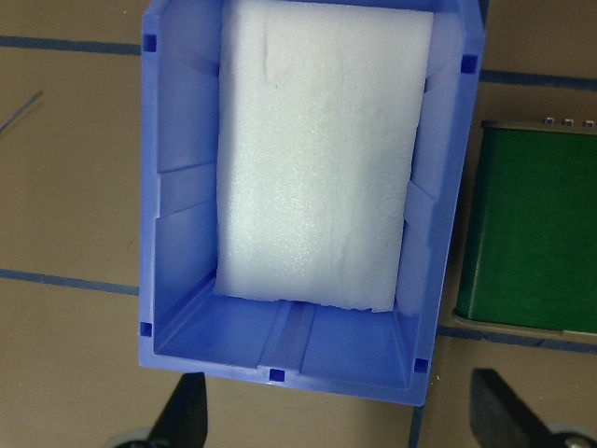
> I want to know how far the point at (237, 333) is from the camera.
346 mm
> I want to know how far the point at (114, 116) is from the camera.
418 mm
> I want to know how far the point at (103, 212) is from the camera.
439 mm
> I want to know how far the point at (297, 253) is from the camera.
391 mm
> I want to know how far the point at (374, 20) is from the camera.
348 mm
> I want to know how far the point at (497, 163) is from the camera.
319 mm
